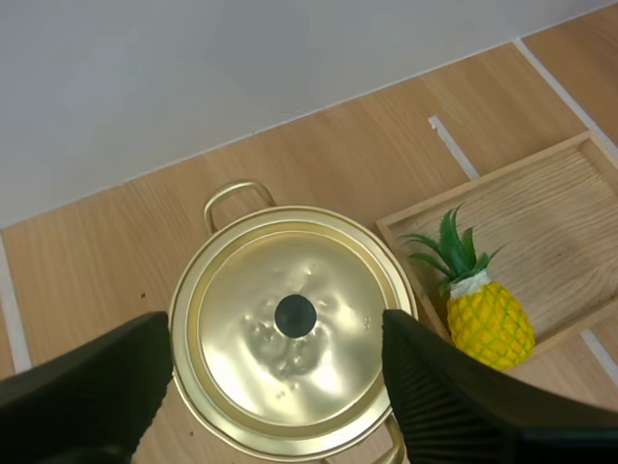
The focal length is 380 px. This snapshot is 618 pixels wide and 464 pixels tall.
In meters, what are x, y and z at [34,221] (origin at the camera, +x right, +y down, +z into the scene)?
(-0.264, -0.009, 0.348)

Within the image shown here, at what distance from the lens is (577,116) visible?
1.396 ft

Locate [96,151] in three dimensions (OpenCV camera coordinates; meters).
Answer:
(-0.185, -0.067, 0.314)

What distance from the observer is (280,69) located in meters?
0.327

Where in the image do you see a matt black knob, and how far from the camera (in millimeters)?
(296, 315), 251 millimeters

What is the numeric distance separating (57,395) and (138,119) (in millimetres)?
284

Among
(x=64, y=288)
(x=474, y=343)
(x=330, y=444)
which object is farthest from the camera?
(x=64, y=288)

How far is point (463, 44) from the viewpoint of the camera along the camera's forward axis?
16.68 inches

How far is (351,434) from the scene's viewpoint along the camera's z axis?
23.3cm

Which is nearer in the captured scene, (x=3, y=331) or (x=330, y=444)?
(x=330, y=444)

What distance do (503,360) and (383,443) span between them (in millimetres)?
114

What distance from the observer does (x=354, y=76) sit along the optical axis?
0.387m

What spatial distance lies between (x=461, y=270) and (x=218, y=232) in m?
0.187

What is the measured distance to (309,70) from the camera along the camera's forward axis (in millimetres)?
346

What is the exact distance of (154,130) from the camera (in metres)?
0.324

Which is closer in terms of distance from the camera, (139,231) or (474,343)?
(474,343)

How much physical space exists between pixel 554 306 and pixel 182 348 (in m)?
0.315

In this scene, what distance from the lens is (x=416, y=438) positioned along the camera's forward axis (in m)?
0.086
